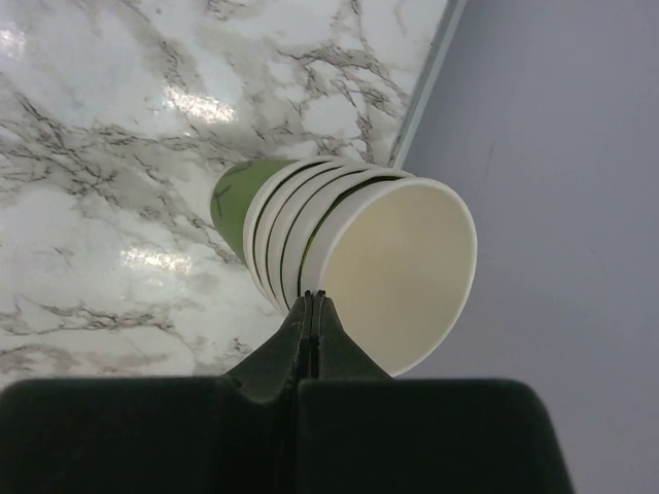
1. With point 292,327 as zero, what's the depth of point 168,317?
A: 55.4 cm
B: 26.1 cm
C: 117.6 cm
B
2. How far is point 511,374 to point 238,98?
A: 15.1 cm
B: 7.5 cm
C: 30.7 cm
D: 62.1 cm
C
3. does point 238,98 exceed 13 cm in distance from the camera
A: Yes
B: No
A
4. Not the pixel distance, the real one: how far is point 292,327 from point 616,128?
A: 50.3 cm
B: 28.8 cm
C: 9.4 cm
D: 16.5 cm
B
5. Give me the depth of point 616,128.
A: 27.7 cm
B: 39.3 cm
A
